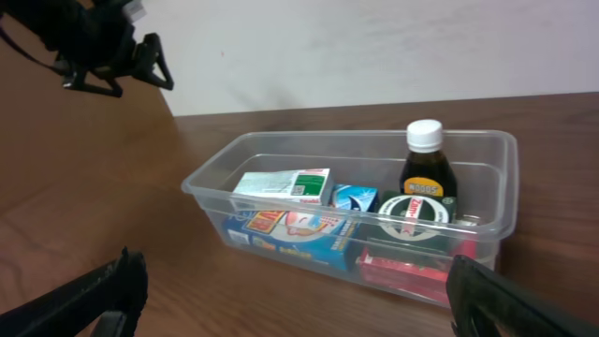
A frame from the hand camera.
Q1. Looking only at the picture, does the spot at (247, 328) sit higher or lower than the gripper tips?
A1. lower

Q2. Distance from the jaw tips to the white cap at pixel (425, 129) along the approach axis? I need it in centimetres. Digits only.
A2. 18.7

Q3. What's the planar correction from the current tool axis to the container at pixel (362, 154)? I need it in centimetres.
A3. 7.3 right, 6.0 down

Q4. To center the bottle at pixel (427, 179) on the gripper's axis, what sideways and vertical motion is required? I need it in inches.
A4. 4.7 right, 2.2 down

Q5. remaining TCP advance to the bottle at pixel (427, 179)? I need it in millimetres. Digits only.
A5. 180

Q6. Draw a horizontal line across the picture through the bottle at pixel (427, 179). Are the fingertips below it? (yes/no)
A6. yes

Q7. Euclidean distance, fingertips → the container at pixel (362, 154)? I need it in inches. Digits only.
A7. 10.6

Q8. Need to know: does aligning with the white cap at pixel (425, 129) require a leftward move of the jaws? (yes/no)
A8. no

